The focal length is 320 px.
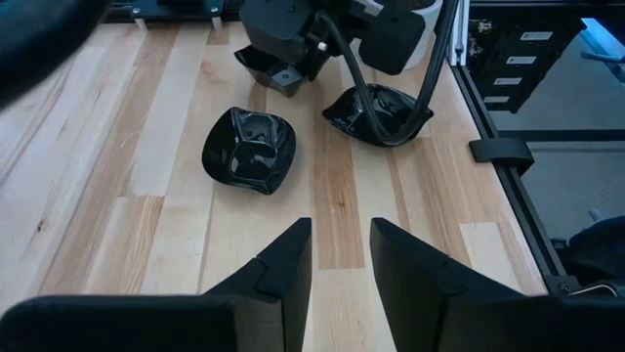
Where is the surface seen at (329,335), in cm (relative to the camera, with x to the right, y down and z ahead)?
(1.1, 11.3, 22.9)

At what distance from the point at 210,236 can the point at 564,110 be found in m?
1.951

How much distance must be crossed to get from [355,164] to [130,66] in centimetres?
31.7

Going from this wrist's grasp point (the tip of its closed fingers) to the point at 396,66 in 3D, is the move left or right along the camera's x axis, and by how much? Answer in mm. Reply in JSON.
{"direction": "right", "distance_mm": 56}

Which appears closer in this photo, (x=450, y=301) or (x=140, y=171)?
(x=450, y=301)

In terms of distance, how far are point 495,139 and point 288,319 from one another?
33.2 centimetres

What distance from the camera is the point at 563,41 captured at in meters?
0.496

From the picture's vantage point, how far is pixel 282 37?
21.8 cm

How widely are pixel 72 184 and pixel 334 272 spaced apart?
261mm

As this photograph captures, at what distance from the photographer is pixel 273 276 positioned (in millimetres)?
66

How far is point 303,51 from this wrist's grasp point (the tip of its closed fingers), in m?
0.164

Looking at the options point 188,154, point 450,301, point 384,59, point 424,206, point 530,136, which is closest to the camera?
point 450,301

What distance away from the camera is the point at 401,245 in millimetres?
82

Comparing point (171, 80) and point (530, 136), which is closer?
point (171, 80)

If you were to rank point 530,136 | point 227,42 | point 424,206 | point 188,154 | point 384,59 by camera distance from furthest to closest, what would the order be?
point 530,136
point 227,42
point 188,154
point 424,206
point 384,59

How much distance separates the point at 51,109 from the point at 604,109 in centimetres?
221.1

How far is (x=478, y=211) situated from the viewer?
28.7cm

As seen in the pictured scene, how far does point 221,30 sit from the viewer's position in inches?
17.68

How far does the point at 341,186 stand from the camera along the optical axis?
302mm

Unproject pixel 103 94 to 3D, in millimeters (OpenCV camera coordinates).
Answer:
(-252, -101, 372)

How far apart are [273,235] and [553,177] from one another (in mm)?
1520

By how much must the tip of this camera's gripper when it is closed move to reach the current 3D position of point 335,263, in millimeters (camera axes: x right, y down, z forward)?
(7, 50, 150)

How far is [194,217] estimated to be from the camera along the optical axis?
28.1cm

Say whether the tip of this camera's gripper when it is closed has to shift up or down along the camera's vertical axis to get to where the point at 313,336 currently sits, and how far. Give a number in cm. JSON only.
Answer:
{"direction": "down", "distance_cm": 9.5}

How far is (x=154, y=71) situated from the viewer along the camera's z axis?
0.396 meters

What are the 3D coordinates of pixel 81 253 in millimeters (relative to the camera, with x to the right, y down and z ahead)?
(-195, 62, 261)

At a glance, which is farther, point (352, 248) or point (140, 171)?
point (140, 171)
